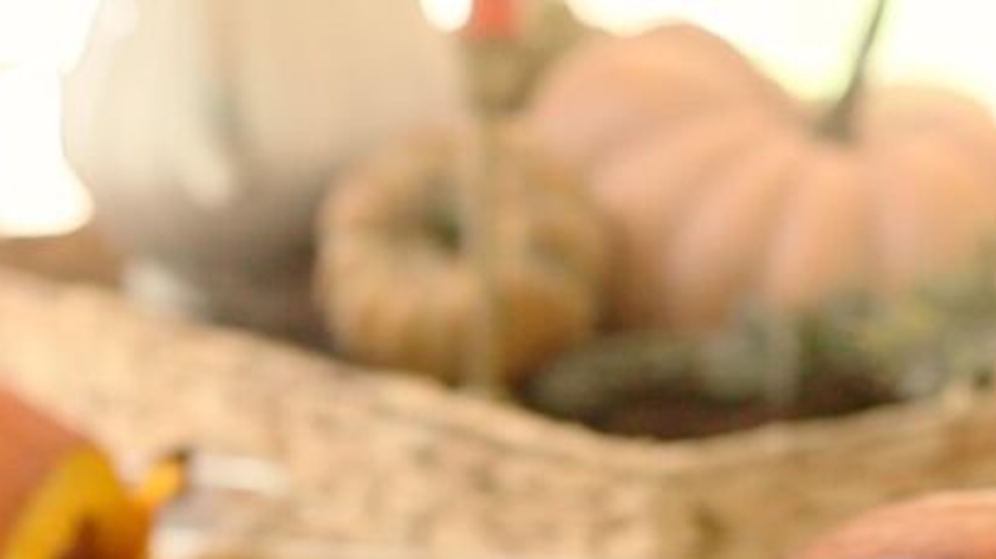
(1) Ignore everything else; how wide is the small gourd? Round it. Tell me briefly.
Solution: Approximately 0.1 m.
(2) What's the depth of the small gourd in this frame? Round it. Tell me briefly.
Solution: I'd estimate 1.7 m.
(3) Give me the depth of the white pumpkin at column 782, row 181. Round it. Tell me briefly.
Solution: I'd say 1.8 m.
